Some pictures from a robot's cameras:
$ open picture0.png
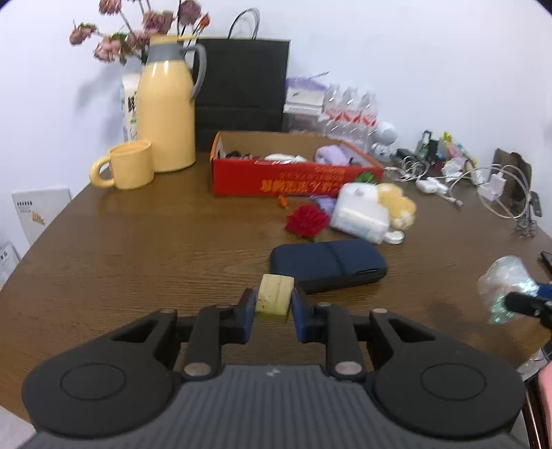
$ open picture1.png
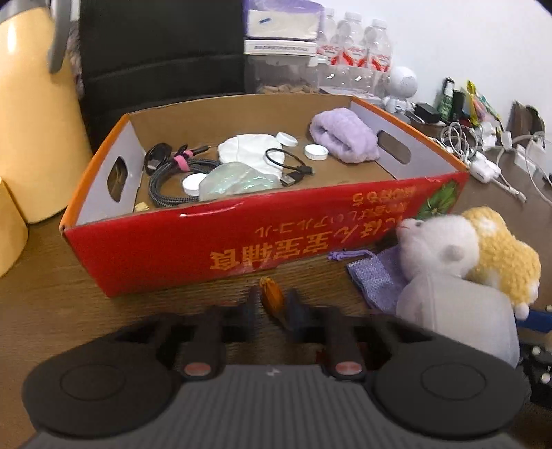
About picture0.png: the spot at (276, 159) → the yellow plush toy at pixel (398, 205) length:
31.7 centimeters
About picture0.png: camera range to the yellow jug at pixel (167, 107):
45.5 centimeters
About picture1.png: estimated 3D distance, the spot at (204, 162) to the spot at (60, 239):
18.2 centimeters
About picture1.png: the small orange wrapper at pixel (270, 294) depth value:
16.0 centimeters
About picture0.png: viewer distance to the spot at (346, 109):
71.6 centimeters
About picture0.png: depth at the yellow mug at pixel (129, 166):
42.7 centimeters
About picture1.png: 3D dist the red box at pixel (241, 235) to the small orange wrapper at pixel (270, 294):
4.2 centimeters
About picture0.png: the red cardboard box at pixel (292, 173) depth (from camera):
43.8 centimeters
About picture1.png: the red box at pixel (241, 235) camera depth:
15.1 centimeters
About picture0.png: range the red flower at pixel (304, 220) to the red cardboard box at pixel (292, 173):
11.8 centimeters
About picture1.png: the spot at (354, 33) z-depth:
37.4 centimeters
